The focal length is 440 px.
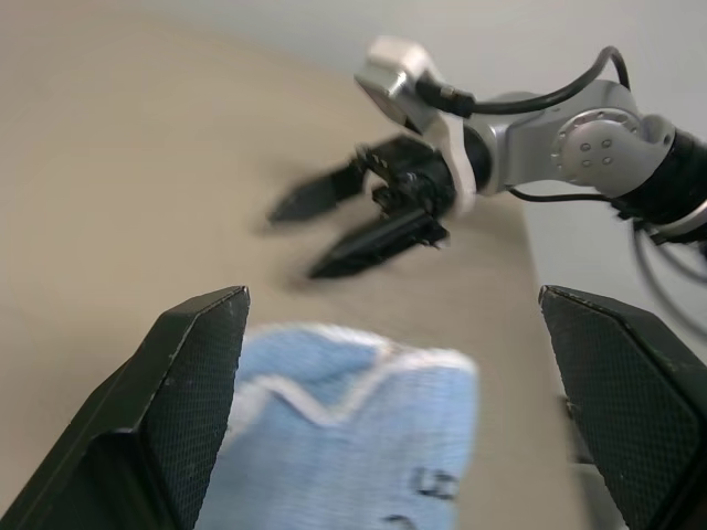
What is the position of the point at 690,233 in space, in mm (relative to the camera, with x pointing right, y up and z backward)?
(233, 23, -298)

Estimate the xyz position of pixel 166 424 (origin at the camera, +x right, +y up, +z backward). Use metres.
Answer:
(-0.027, -0.023, -0.063)

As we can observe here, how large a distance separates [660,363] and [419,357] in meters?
0.137

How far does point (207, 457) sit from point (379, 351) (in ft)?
0.441

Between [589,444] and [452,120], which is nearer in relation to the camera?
[589,444]

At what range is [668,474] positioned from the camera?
6.1 cm

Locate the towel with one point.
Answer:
(354,442)

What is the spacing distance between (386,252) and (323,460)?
4.74 inches

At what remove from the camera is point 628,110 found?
265 millimetres

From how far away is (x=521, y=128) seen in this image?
0.905 ft

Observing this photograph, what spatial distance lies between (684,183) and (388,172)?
7.58 inches

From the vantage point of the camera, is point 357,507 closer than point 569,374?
No

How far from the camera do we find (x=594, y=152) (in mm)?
275

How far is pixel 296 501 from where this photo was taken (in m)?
0.168

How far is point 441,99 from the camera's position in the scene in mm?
222

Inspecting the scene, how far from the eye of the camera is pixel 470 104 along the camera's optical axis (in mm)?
218

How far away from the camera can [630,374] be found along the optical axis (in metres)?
0.070

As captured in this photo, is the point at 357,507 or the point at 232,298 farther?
the point at 357,507
